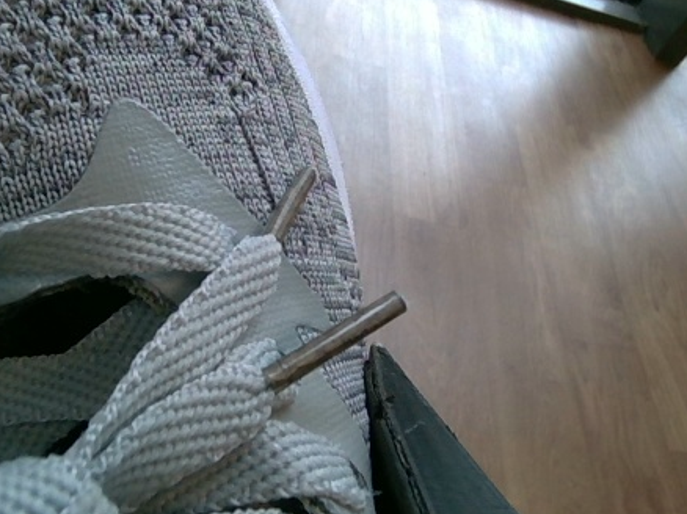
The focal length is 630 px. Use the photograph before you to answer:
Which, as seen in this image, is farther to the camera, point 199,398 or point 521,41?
point 521,41

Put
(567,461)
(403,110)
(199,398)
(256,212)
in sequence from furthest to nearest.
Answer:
(403,110) → (567,461) → (256,212) → (199,398)

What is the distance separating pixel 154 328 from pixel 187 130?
0.094ft

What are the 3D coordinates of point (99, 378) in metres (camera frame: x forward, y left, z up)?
(0.071, 0.028, -0.014)

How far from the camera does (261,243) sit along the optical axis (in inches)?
2.98

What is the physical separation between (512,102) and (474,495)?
3.290ft

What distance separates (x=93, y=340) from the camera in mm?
72

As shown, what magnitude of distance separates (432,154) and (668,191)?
424mm

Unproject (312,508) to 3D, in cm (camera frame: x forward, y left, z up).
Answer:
(6.6, 0.3, -2.6)

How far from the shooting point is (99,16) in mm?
86

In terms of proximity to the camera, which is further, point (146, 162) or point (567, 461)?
point (567, 461)

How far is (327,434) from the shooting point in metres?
0.074

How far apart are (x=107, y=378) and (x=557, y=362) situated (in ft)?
2.370

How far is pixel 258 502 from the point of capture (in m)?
0.067

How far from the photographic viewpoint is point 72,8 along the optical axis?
84 millimetres

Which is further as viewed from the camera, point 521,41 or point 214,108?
point 521,41

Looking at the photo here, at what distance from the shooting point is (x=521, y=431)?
66.5cm

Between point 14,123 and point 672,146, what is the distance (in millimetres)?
1193

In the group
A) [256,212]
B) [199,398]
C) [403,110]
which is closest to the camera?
[199,398]

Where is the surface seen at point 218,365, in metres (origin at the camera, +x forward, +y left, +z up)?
(0.068, 0.014, -0.012)

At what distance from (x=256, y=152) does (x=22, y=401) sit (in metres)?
0.044

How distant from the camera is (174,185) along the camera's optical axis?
3.14 inches

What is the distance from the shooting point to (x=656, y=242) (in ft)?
3.030
